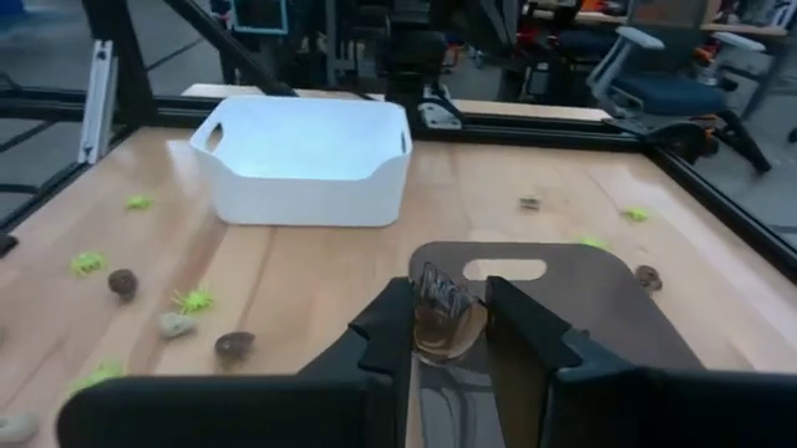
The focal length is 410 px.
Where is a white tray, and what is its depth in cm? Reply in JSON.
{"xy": [305, 166], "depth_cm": 48.1}
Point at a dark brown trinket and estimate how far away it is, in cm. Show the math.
Location: (122, 281)
Opposite edges: (113, 272), (135, 294)
Size in the image = √((135 − 113)² + (294 − 272)²) = 31 px
True size ≈ 2.3 cm
Depth = focal length × true size ÷ size in the image = 410 × 2.3 ÷ 31 = 30.4 cm
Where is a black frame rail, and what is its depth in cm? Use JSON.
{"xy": [145, 110], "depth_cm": 54.2}
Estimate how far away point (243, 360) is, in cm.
27.2
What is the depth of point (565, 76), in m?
2.531
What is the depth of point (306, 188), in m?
0.367
